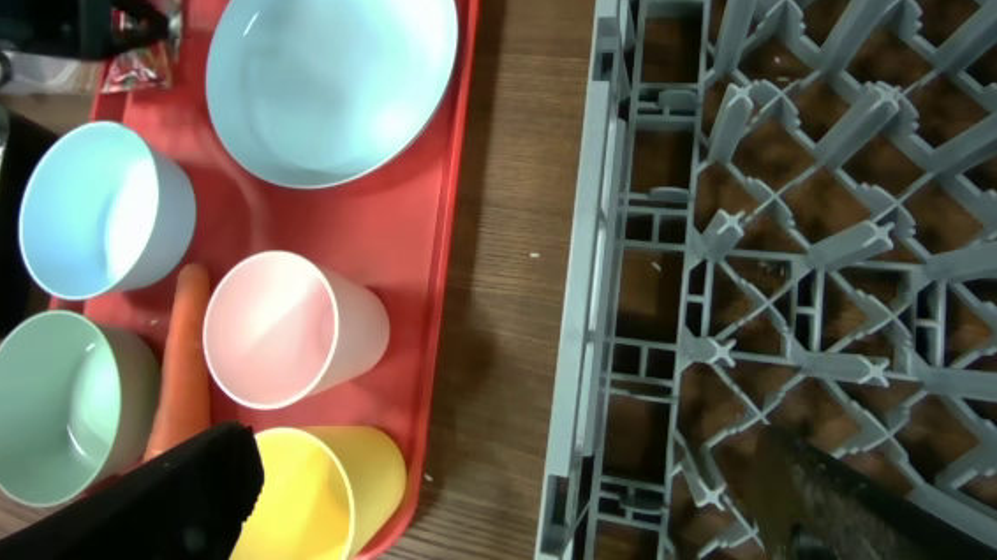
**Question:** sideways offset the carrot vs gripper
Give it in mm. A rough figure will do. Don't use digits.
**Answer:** Left by one hundred ninety-eight millimetres

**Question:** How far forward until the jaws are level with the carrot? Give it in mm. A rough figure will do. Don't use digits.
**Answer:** Two hundred twelve millimetres

